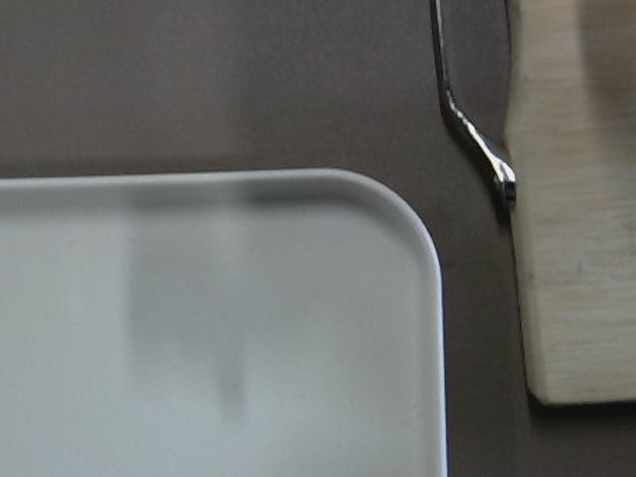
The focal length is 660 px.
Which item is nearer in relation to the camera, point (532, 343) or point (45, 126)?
point (532, 343)

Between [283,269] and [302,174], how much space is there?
30 millimetres

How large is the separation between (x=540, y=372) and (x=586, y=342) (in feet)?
0.051

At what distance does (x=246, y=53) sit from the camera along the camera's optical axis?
0.686 ft

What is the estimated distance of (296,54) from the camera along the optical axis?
20.7cm

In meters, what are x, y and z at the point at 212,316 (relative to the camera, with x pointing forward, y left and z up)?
(0.211, 0.033, -0.024)

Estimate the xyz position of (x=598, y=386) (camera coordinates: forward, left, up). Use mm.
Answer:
(186, -79, -42)

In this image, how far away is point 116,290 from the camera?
0.702ft

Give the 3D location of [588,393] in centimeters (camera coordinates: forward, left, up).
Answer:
(18.6, -7.6, -4.4)

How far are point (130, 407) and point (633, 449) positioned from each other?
0.154 meters

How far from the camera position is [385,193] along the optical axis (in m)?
0.204

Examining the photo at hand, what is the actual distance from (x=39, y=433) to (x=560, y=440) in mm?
162

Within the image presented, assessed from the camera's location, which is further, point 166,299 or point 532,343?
point 166,299

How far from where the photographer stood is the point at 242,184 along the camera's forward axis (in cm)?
20.8

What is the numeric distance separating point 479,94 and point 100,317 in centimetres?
13.8

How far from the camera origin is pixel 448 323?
20.3 cm

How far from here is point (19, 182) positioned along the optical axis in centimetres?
21.7

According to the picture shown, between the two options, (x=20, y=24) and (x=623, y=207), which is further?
(x=20, y=24)

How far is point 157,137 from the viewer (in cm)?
21.3

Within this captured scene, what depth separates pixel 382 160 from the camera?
20.5cm

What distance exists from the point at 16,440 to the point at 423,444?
0.128 metres
